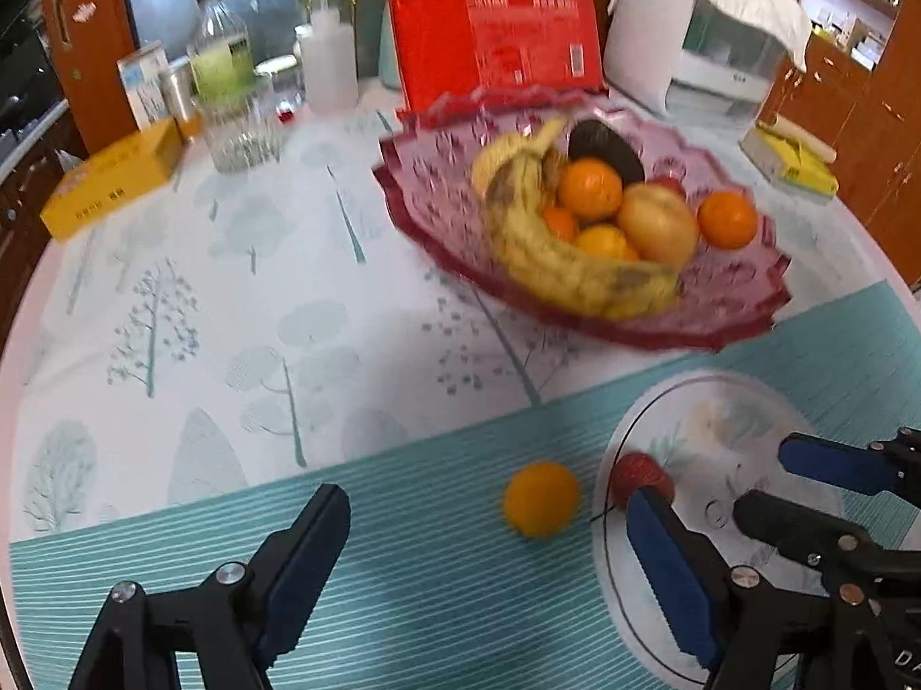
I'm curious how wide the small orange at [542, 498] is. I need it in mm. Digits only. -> 35
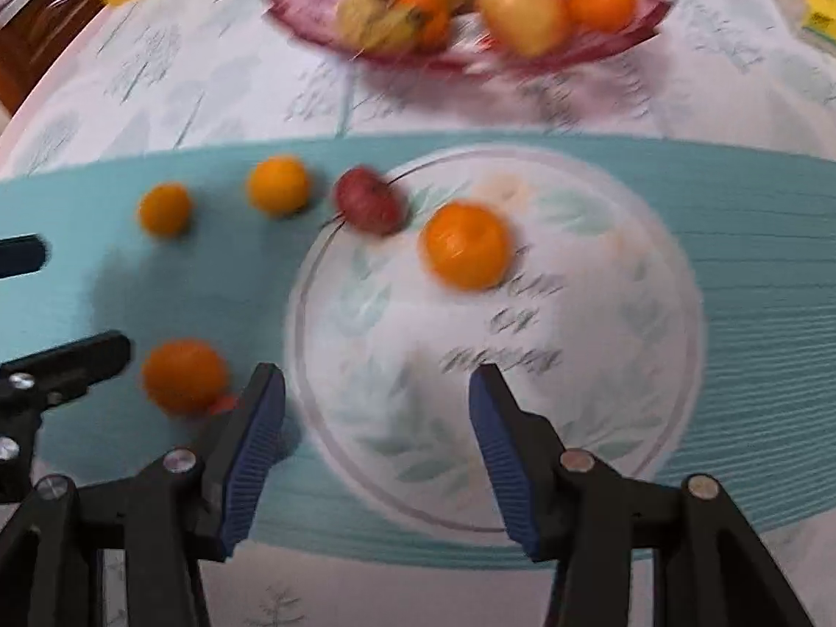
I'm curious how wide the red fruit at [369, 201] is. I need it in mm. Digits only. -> 28
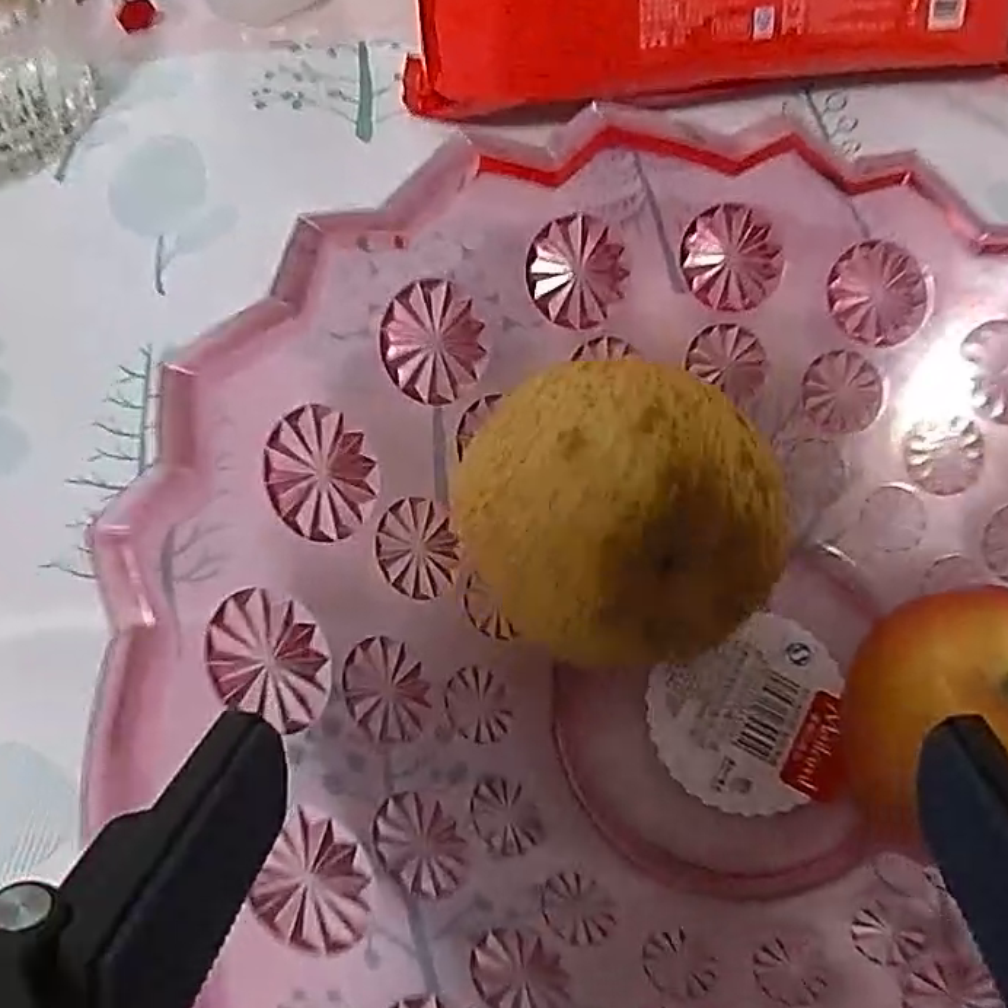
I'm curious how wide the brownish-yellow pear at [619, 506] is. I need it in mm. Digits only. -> 64
